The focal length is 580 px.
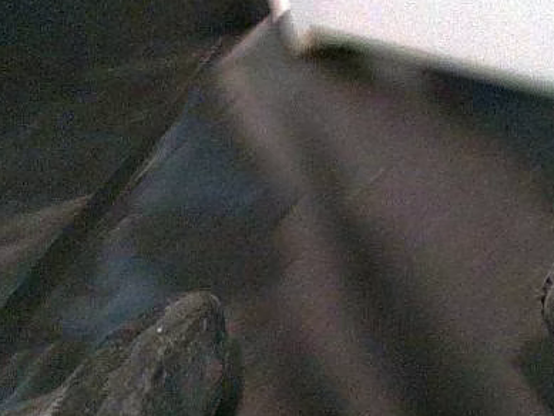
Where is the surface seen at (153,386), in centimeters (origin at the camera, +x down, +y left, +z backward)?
(2.3, 1.5, -7.4)

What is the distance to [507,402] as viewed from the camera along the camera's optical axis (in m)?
0.108

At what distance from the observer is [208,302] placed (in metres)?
0.105

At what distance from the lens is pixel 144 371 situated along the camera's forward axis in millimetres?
73

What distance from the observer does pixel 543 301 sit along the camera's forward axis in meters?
0.102

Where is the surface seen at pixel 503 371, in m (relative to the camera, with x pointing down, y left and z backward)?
(0.034, -0.047, -0.114)

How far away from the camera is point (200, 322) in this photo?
0.097 meters

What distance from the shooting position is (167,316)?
3.63 inches

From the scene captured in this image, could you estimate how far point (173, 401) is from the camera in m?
0.081

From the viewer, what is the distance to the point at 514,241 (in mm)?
144

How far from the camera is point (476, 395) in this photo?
12.0cm
